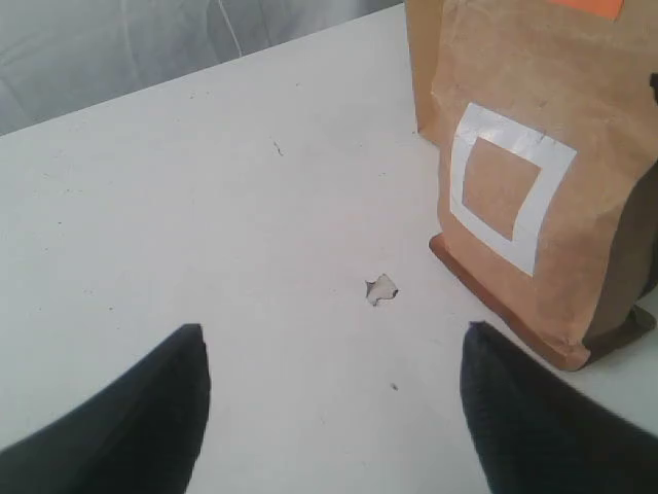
Operator: I need to know which is nearer the camera, point (x=601, y=449) or point (x=437, y=83).
A) point (x=437, y=83)
B) point (x=601, y=449)
Robot: B) point (x=601, y=449)
Operator: the depth at point (x=620, y=93)?
A) 18.9 cm
B) 11.3 cm
C) 52.5 cm
D) 31.5 cm
Robot: A) 18.9 cm
Operator: how far away is point (x=247, y=364) from point (x=437, y=83)
A) 11.0 cm
B) 6.4 cm
C) 32.8 cm
D) 19.0 cm
Robot: D) 19.0 cm
Operator: Work out how much farther point (x=65, y=197) lies from the camera than point (x=484, y=369) does.
A) 68.6 cm
B) 208.6 cm
C) 119.6 cm
D) 39.3 cm
Robot: D) 39.3 cm
Operator: how far away is point (x=620, y=93) from point (x=240, y=184)
A) 48.6 cm
B) 31.7 cm
Robot: B) 31.7 cm
Operator: what is distance of point (x=240, y=184) to the camera
A) 44.6 cm
B) 22.5 cm
C) 88.1 cm
Robot: A) 44.6 cm
Operator: Depth of point (x=247, y=364) from the viewer?
A) 16.0 cm
B) 29.4 cm
Robot: B) 29.4 cm
